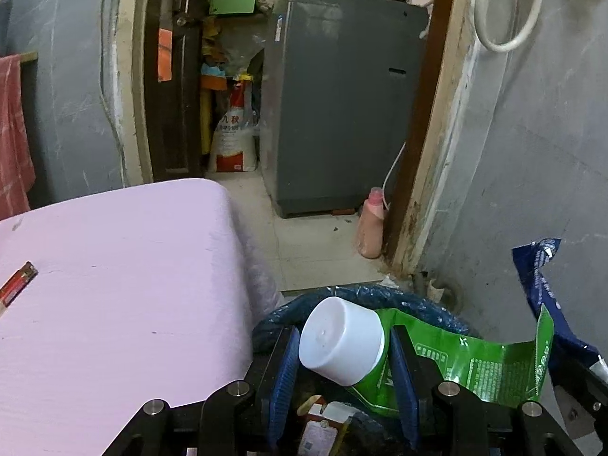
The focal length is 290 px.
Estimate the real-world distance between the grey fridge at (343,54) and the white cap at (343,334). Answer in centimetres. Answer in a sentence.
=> A string stretched from the grey fridge at (343,54) to the white cap at (343,334) would measure 93.2 centimetres.
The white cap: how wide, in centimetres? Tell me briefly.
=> In reality, the white cap is 3.3 centimetres wide.
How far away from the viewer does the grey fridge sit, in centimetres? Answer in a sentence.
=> From the look of it, the grey fridge is 74.3 centimetres from the camera.
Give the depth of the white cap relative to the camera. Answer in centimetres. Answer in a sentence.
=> Along the camera's viewing axis, the white cap is 10.2 centimetres out.
